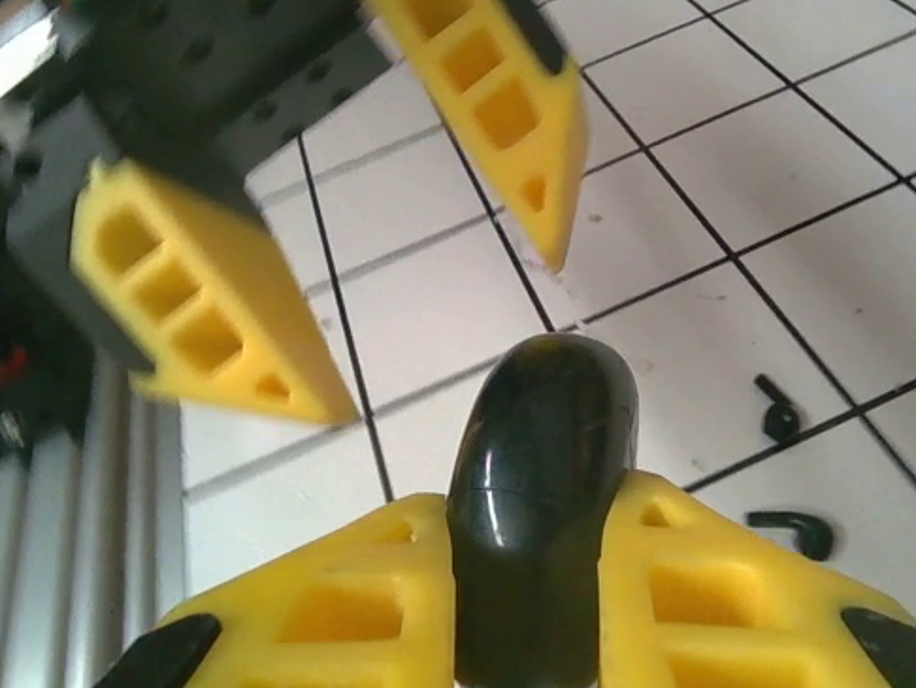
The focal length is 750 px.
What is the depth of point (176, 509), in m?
0.359
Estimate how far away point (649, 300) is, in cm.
37.4
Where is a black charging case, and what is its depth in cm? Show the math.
Location: (541, 440)
Edge pixels: (447, 503), (601, 531)
Size in pixels = sqrt((601 - 447)**2 + (531 - 503)**2) = 157 px
Physical size ~ 1.7 cm
Depth = focal length * physical size / size in pixels = 750 * 1.7 / 157 = 8.1 cm
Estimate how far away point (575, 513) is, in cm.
7.9
